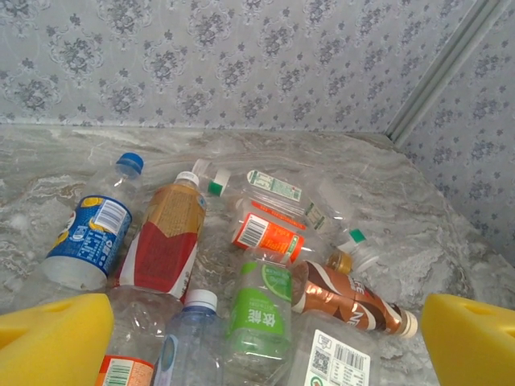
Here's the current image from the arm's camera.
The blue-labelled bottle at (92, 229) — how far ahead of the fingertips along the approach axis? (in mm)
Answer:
about 182 mm
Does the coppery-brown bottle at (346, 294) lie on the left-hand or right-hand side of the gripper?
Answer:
right
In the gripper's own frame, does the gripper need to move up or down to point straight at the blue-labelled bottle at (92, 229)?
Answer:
down
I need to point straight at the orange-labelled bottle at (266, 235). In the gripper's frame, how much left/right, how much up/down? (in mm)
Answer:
2 mm to the right and 131 mm down
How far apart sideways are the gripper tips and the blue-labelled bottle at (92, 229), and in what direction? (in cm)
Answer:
16.3 cm to the left
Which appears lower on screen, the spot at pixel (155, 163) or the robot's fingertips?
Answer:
the robot's fingertips
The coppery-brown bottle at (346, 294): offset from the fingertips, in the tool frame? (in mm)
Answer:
88 mm to the right, 174 mm down and 192 mm forward
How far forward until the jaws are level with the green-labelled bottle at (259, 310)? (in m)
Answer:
about 0.151 m
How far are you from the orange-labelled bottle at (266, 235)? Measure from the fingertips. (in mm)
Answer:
about 276 mm
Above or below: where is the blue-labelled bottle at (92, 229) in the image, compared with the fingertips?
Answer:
above
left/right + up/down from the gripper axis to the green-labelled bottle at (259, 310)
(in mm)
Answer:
5 mm to the left and 155 mm down
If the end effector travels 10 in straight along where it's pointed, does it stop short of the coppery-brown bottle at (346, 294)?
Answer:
no
